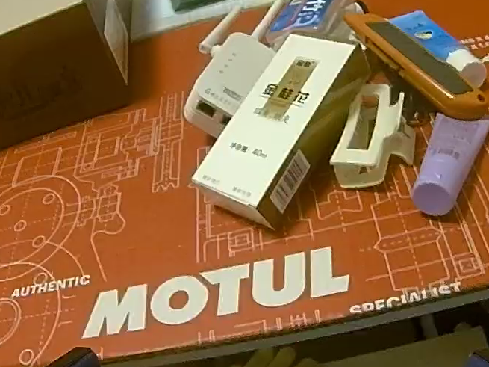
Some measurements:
Prompt: Split the photo with one vertical cut so the purple tube and the white clip land in different parts: is the white clip in the right or left part?
Response: Left

Prompt: Which appears later when sweeping across the photo from left to right, the white clip or the purple tube?
Response: The purple tube

Prompt: Which of the image's two halves, right or left, should you print if you want the part of the brown box located at column 15, row 54 out of the print?
Response: Right

